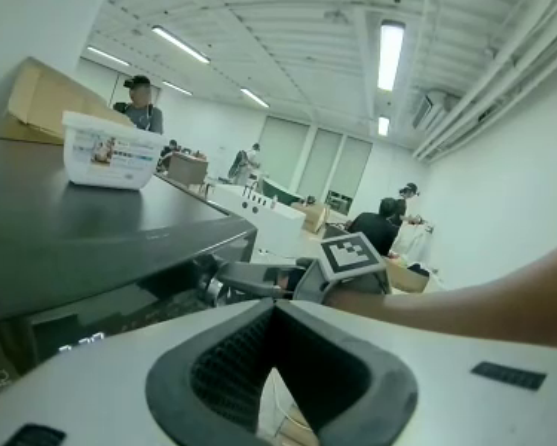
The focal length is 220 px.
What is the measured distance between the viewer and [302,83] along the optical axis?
372.7 centimetres

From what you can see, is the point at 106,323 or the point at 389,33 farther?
the point at 389,33

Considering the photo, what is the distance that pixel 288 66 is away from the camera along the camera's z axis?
3.198 metres

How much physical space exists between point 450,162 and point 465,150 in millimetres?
545

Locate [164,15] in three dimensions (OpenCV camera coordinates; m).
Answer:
(-1.708, -3.055, 2.266)

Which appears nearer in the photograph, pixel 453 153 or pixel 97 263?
pixel 97 263

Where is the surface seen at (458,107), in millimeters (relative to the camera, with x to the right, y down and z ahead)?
(1998, -1197, 1893)

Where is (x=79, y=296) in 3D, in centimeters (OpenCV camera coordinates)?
(-13.3, 5.4, 11.9)

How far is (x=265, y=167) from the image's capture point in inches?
183.31

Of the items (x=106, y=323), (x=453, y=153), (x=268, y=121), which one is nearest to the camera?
(x=106, y=323)

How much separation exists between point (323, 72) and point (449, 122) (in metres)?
1.992

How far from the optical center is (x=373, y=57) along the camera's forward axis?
1989 mm

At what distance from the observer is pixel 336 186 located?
4.482m

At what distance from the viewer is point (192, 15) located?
220.7 centimetres

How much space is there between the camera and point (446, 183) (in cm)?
314.1

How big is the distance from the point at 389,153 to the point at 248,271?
4.796 m

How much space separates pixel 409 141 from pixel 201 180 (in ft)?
14.708

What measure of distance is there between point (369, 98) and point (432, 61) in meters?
1.280

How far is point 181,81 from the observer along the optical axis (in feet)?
13.737

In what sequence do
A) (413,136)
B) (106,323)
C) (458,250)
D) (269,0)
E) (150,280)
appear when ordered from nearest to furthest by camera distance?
(106,323), (150,280), (269,0), (458,250), (413,136)

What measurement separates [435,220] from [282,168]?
2995 millimetres

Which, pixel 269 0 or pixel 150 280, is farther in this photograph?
pixel 269 0

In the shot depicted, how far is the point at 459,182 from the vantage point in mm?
2653
